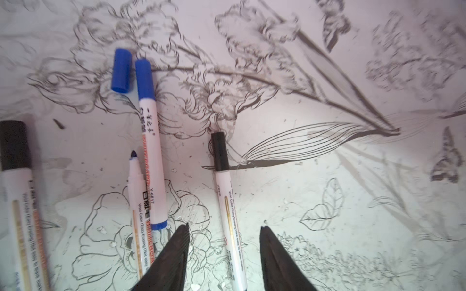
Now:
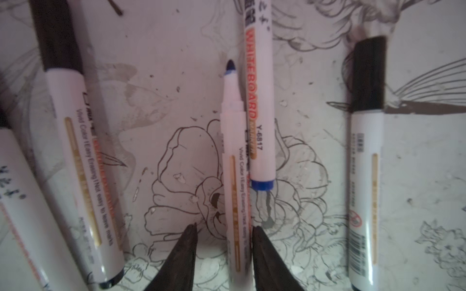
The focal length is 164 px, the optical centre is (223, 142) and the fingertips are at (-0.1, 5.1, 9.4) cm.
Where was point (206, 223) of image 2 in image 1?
[123, 262]
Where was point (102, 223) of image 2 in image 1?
[33, 274]
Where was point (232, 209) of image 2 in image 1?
[136, 246]
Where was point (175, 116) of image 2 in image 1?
[99, 187]
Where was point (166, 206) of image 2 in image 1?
[90, 253]
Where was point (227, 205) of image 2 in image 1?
[134, 244]
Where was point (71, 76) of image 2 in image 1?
[21, 172]
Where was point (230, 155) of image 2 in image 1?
[132, 210]
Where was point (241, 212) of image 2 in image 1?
[142, 247]
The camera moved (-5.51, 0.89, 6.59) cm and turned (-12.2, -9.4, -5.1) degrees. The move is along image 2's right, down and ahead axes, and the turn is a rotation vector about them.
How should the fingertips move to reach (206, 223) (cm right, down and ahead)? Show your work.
Match in image 1: (123, 262)
Lens distortion: small
With the camera's turn undone = (123, 262) rotated by (12.2, 9.4, 5.1) degrees = (158, 202)
Disparity in x = 158 − 206 = -48 px
Pixels from centre = 158 − 223 = -65 px
Depth = (focal length × move right − pixels from centre × move ahead) ÷ disparity = (164 × (-5.51) − (-65) × 6.59) ÷ (-48) = (-903.64 − (-428.35)) ÷ (-48) = -475.29 ÷ (-48) = 9.9 cm
Right of the camera ≈ -1.0 cm
Down from the camera ≈ 4.6 cm
From the fingertips = (right, down, depth) − fingertips = (-1.0, 4.6, 9.9) − (-0.1, 5.1, 9.4) = (-0.9, -0.5, 0.5) cm
Would closing now pinch that exact spot? maybe
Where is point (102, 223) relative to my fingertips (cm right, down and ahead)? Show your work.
Match in image 1: (33, 274)
Lens distortion: small, but non-square pixels can throw off triangulation
Depth by eye ≈ 8.3 cm
Right of the camera ≈ -6.1 cm
Down from the camera ≈ 3.9 cm
From the fingertips = (right, down, depth) − fingertips = (-6.1, 3.9, 8.3) − (-0.1, 5.1, 9.4) = (-6.0, -1.2, -1.1) cm
Would closing now pinch that exact spot? no
